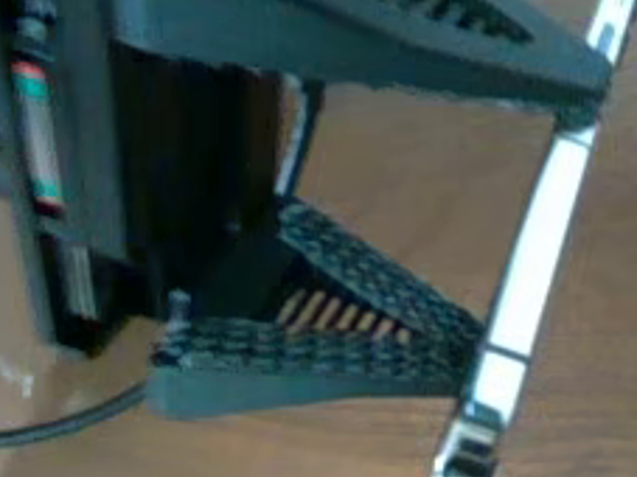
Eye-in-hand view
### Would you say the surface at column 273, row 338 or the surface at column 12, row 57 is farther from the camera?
the surface at column 273, row 338

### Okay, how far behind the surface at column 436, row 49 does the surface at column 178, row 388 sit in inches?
roughly 2.2in

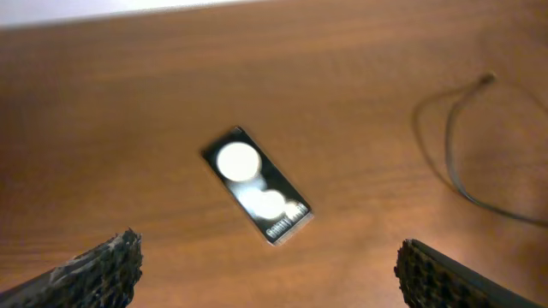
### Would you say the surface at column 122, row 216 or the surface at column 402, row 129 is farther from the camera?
the surface at column 402, row 129

